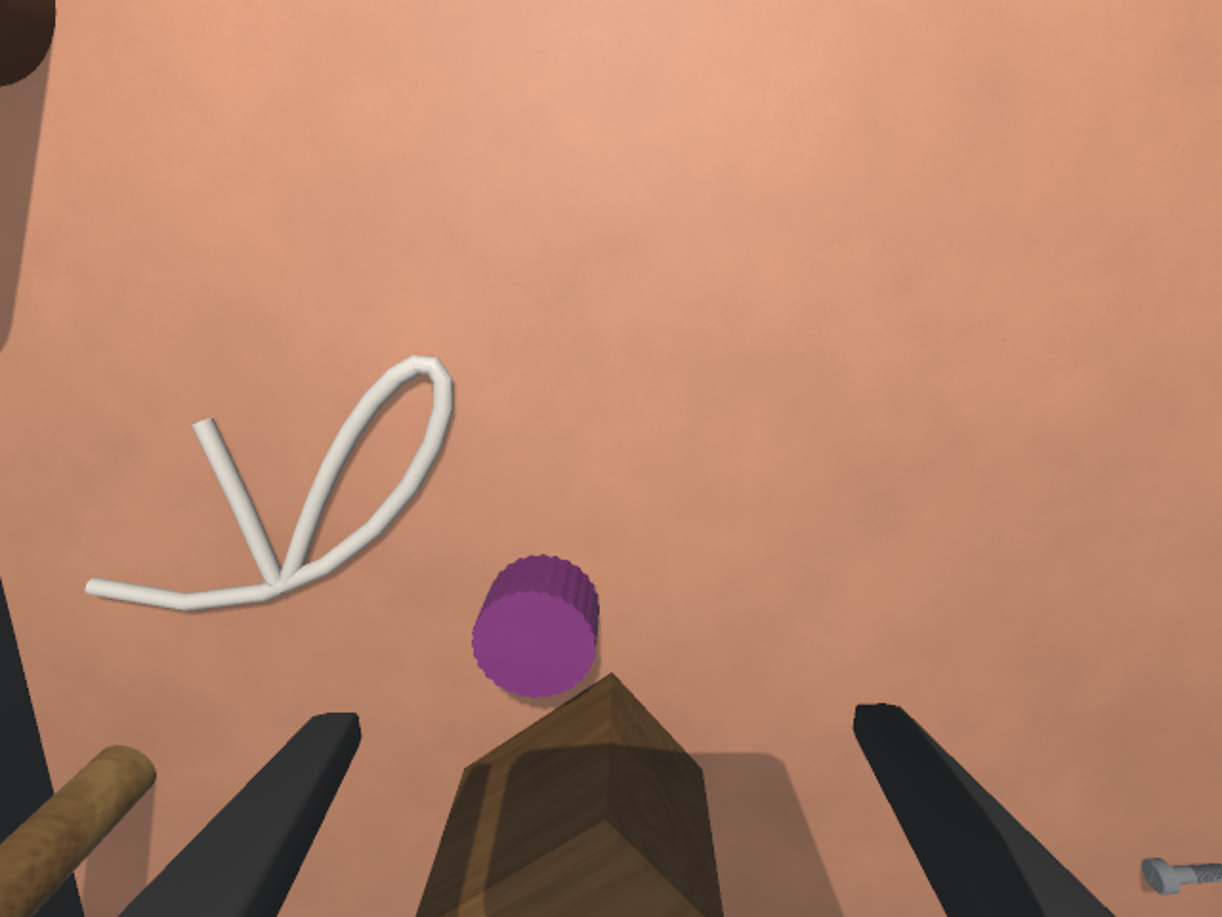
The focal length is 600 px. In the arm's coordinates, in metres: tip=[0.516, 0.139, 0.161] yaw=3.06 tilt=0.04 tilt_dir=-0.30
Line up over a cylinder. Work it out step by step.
Cylinder: pixel (69, 828)
Spot straight below the gripper: (619, 490)
Error right in the image ≈ -0.186 m
Error up in the image ≈ -0.109 m
Image right, in the arm's axes = (cos(yaw), sin(yaw)) = (cos(3.06), sin(3.06)) = (-0.997, 0.082)
Image up, in the arm's axes = (-sin(yaw), cos(yaw)) = (-0.082, -0.997)
Move = error right * image right + error up * image up = -0.186 * (-0.997, 0.082) + (-0.109) * (-0.082, -0.997) = (0.194, 0.093) m
Target = tip + move = (0.516, 0.139) + (0.194, 0.093) = (0.710, 0.232) m
Length of the move = sqrt(0.194^2 + 0.093^2) = 0.215 m
Already lined up (within 0.02 m)? 0.215 >= 0.02, so no
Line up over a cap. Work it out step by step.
Cap: pixel (537, 627)
Spot straight below the gripper: (619, 490)
Error right in the image ≈ -0.025 m
Error up in the image ≈ -0.035 m
Image right, in the arm's axes = (cos(yaw), sin(yaw)) = (cos(3.06), sin(3.06)) = (-0.997, 0.082)
Image up, in the arm's axes = (-sin(yaw), cos(yaw)) = (-0.082, -0.997)
Move = error right * image right + error up * image up = -0.025 * (-0.997, 0.082) + (-0.035) * (-0.082, -0.997) = (0.028, 0.033) m
Target = tip + move = (0.516, 0.139) + (0.028, 0.033) = (0.544, 0.172) m
Length of the move = sqrt(0.028^2 + 0.033^2) = 0.043 m
Already lined up (within 0.02 m)? 0.043 >= 0.02, so no
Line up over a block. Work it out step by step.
Block: pixel (579, 822)
Spot straight below the gripper: (619, 490)
Error right in the image ≈ -0.010 m
Error up in the image ≈ -0.074 m
Image right, in the arm's axes = (cos(yaw), sin(yaw)) = (cos(3.06), sin(3.06)) = (-0.997, 0.082)
Image up, in the arm's axes = (-sin(yaw), cos(yaw)) = (-0.082, -0.997)
Move = error right * image right + error up * image up = -0.010 * (-0.997, 0.082) + (-0.074) * (-0.082, -0.997) = (0.016, 0.073) m
Target = tip + move = (0.516, 0.139) + (0.016, 0.073) = (0.532, 0.212) m
Length of the move = sqrt(0.016^2 + 0.073^2) = 0.075 m
Already lined up (within 0.02 m)? 0.075 >= 0.02, so no
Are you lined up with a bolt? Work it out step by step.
Bolt: pixel (1179, 874)
Spot straight below the gripper: (619, 490)
Error right in the image ≈ 0.211 m
Error up in the image ≈ -0.152 m
Image right, in the arm's axes = (cos(yaw), sin(yaw)) = (cos(3.06), sin(3.06)) = (-0.997, 0.082)
Image up, in the arm's axes = (-sin(yaw), cos(yaw)) = (-0.082, -0.997)
Move = error right * image right + error up * image up = 0.211 * (-0.997, 0.082) + (-0.152) * (-0.082, -0.997) = (-0.198, 0.169) m
Target = tip + move = (0.516, 0.139) + (-0.198, 0.169) = (0.318, 0.308) m
Length of the move = sqrt((-0.198)^2 + 0.169^2) = 0.260 m
Lined up (within 0.02 m)? 0.260 >= 0.02, so no
